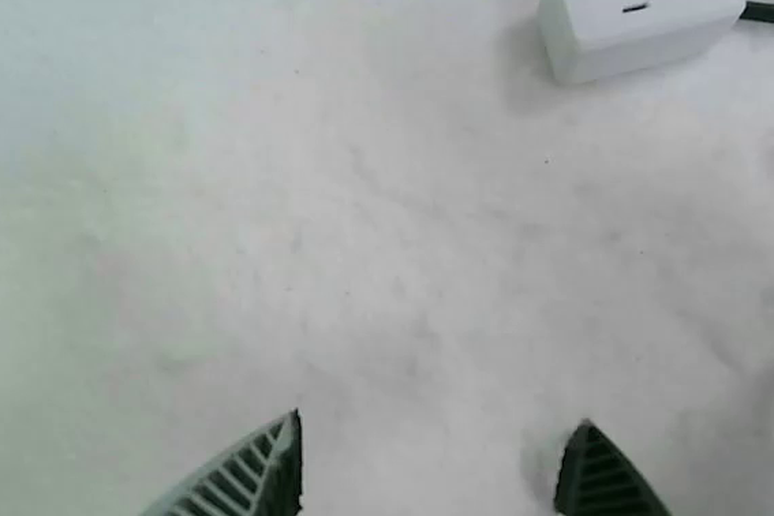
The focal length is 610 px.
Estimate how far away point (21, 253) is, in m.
0.20
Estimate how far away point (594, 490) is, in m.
0.10
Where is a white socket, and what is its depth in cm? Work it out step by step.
Position in the image: (639, 27)
Opposite edges: (542, 38), (718, 38)
Size in the image = 718 − 542 = 176 px
Physical size ≈ 4.9 cm
Depth = focal length × physical size ÷ size in the image = 610 × 4.9 ÷ 176 = 17.0 cm
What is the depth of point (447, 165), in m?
0.19
